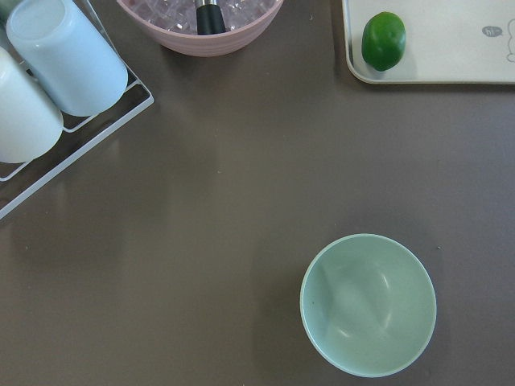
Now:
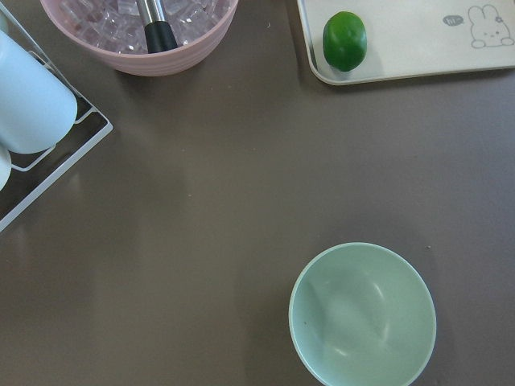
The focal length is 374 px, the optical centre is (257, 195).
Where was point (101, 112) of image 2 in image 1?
[145, 85]
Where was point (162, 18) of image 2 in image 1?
[214, 2]
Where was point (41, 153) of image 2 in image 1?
[88, 117]
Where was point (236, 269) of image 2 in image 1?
[254, 246]
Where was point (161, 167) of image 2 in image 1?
[195, 143]
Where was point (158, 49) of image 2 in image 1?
[208, 31]
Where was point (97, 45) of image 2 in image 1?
[149, 20]
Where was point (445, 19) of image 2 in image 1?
[484, 29]
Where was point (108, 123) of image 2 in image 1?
[150, 96]
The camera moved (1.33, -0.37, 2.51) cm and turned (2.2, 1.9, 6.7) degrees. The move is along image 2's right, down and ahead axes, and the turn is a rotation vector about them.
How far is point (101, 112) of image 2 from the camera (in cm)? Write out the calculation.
Same point in image 1: (145, 85)
Lens distortion: small
Corrected for the turn = (145, 85) rotated by (-2.2, -1.9, -6.7) degrees = (121, 114)
Shift in x = 121 - 101 = 20 px
Pixels from centre = 121 - 257 = -136 px
Depth = (focal length * move right - pixels from centre * move ahead) / shift = (374 * 1.33 - (-136) * 2.51) / 20 = (497.42 - (-341.36)) / 20 = 838.78 / 20 = 41.9 cm
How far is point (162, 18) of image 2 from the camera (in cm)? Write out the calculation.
Same point in image 1: (214, 2)
Lens distortion: small
Corrected for the turn = (214, 2) rotated by (-2.2, -1.9, -6.7) degrees = (181, 26)
Shift in x = 181 - 162 = 19 px
Pixels from centre = 181 - 257 = -76 px
Depth = (focal length * move right - pixels from centre * move ahead) / shift = (374 * 1.33 - (-76) * 2.51) / 19 = (497.42 - (-190.76)) / 19 = 688.18 / 19 = 36.2 cm
